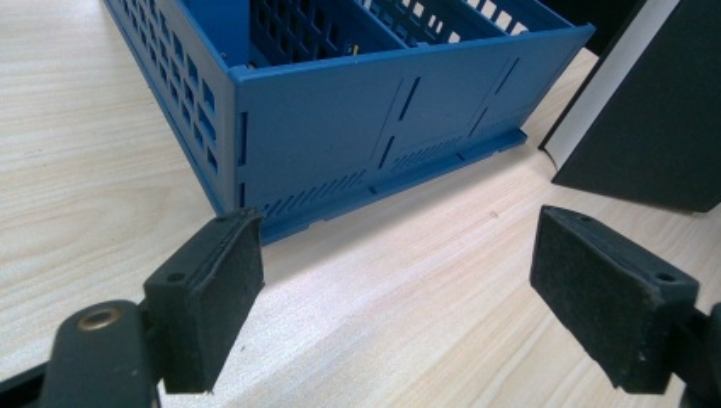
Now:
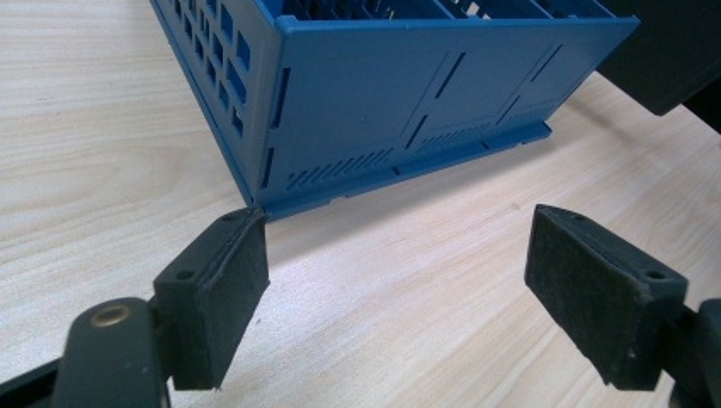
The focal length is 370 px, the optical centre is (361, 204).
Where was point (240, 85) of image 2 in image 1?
[210, 127]
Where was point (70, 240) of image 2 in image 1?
[59, 285]
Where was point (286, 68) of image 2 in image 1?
[243, 112]
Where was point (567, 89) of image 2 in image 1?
[535, 96]
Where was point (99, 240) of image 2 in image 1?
[87, 282]
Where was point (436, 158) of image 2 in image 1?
[412, 175]
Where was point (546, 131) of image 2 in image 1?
[522, 137]
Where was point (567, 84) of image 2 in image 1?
[534, 92]
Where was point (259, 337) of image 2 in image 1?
[244, 363]
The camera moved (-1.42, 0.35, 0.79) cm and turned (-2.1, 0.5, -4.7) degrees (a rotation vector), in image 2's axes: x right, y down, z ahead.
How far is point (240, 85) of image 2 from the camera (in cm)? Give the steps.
In image 1: (210, 127)
Lens distortion: small
Corrected for the turn = (210, 127) rotated by (2.1, -0.5, 4.7) degrees = (212, 100)
Disparity in x = 212 − 240 = -28 px
Pixels from centre = 212 − 361 = -149 px
Depth = (focal length × move right − pixels from centre × move ahead) ÷ disparity = (370 × (-1.42) − (-149) × 0.79) ÷ (-28) = (-525.4 − (-117.71)) ÷ (-28) = -407.69 ÷ (-28) = 14.6 cm
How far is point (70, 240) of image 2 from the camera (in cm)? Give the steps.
In image 1: (59, 285)
Lens distortion: small
Corrected for the turn = (59, 285) rotated by (2.1, -0.5, 4.7) degrees = (50, 246)
Disparity in x = 50 − 70 = -20 px
Pixels from centre = 50 − 361 = -311 px
Depth = (focal length × move right − pixels from centre × move ahead) ÷ disparity = (370 × (-1.42) − (-311) × 0.79) ÷ (-20) = (-525.4 − (-245.69)) ÷ (-20) = -279.71 ÷ (-20) = 14.0 cm
